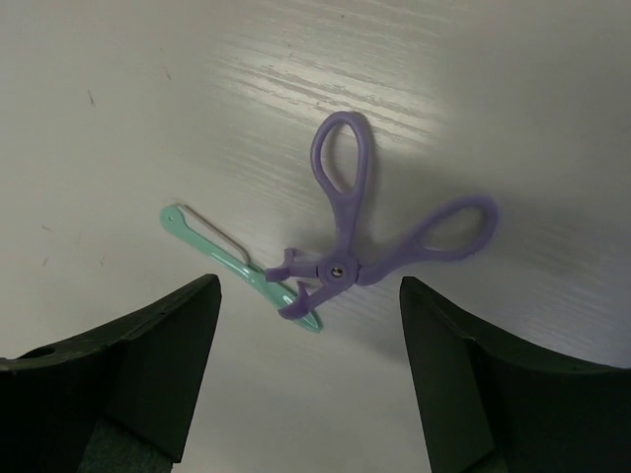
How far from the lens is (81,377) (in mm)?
66

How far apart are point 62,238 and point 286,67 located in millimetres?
184

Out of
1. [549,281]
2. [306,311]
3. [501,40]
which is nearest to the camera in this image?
[501,40]

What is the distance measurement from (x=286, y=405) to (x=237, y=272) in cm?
8.6

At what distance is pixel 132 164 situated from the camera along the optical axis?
21.1 centimetres

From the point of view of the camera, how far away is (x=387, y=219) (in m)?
0.173

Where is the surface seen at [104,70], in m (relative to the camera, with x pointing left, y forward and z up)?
(0.108, 0.198, 0.085)

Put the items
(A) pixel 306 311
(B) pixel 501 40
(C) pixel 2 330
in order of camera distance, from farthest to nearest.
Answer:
(C) pixel 2 330
(A) pixel 306 311
(B) pixel 501 40

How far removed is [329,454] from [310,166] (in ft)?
0.558

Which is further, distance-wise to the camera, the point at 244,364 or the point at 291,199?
the point at 244,364

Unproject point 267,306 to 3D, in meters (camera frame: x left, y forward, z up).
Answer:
(0.026, 0.210, -0.038)

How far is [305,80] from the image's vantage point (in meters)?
0.166

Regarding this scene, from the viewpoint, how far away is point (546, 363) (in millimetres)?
67

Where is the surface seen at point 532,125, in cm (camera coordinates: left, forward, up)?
(-8.2, 14.4, 4.2)

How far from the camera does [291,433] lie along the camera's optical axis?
0.767 feet

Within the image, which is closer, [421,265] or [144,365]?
[144,365]

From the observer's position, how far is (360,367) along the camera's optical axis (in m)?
0.203

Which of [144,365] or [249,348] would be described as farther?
[249,348]

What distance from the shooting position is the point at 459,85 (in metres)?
0.147

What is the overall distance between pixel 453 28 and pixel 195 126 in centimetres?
12.4

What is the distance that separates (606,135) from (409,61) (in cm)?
7.7

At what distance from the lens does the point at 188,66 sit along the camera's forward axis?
0.598ft

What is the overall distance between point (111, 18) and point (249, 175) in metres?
0.102
